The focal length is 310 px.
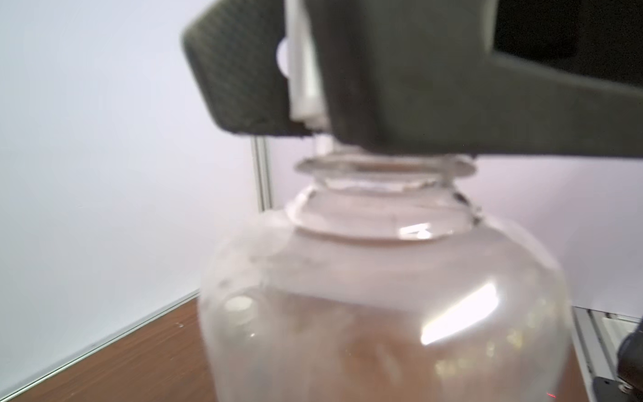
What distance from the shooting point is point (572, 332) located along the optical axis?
0.444 m

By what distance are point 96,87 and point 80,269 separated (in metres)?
0.256

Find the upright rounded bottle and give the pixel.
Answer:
(386, 328)

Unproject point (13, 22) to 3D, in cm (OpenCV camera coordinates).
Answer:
(-36.8, -19.7, 45.8)

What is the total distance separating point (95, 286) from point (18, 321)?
93 mm

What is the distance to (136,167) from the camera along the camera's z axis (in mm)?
571

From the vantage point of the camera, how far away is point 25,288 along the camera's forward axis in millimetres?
470

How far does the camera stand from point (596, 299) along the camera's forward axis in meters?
0.483

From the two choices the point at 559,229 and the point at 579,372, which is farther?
the point at 559,229

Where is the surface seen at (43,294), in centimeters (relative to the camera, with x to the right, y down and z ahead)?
(-39.8, 12.9, 48.5)

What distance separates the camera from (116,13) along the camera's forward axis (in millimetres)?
541

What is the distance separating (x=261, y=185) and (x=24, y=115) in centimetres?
39.7

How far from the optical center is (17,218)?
0.462 meters

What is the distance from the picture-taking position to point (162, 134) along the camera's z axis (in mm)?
602

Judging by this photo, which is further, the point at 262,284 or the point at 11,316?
the point at 11,316

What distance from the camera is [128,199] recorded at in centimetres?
56.6

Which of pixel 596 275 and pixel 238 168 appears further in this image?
pixel 238 168

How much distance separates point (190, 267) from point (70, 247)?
0.200 m
